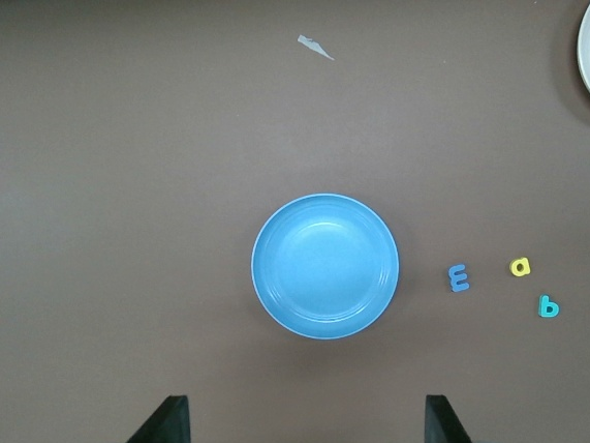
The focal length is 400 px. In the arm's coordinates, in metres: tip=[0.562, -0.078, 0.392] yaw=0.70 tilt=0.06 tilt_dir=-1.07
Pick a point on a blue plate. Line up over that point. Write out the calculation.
Blue plate: pixel (324, 253)
Spot straight below the gripper: (329, 256)
Gap right in the image ≈ -0.007 m
Gap up in the image ≈ 0.006 m
Image right, in the arm's axes = (cos(yaw), sin(yaw)) = (cos(0.70), sin(0.70)) = (0.765, 0.644)
Image up, in the arm's axes = (-sin(yaw), cos(yaw)) = (-0.644, 0.765)
Move = gap right × image right + gap up × image up = -0.007 × (0.765, 0.644) + 0.006 × (-0.644, 0.765) = (-0.009, 0.000) m
Target = tip + move = (0.562, -0.078) + (-0.009, 0.000) = (0.553, -0.078) m
Distance to move = √((-0.009)² + 0.000²) = 0.009 m
Lined up already (within 0.02 m)? 0.009 < 0.02, so yes
